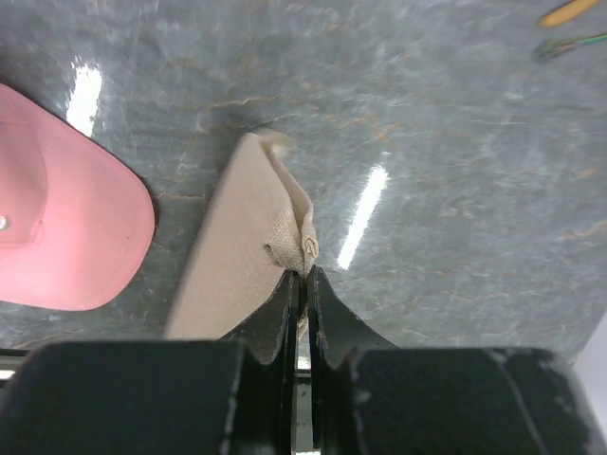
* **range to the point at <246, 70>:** 13 inches
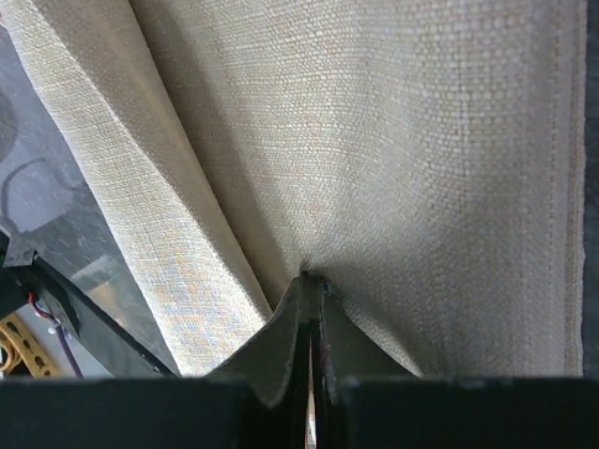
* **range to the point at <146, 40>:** 6 inches
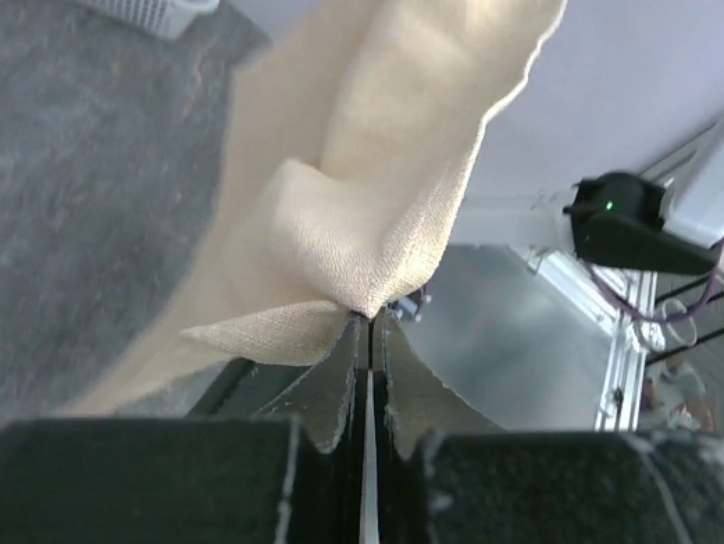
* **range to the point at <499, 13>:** 8 inches
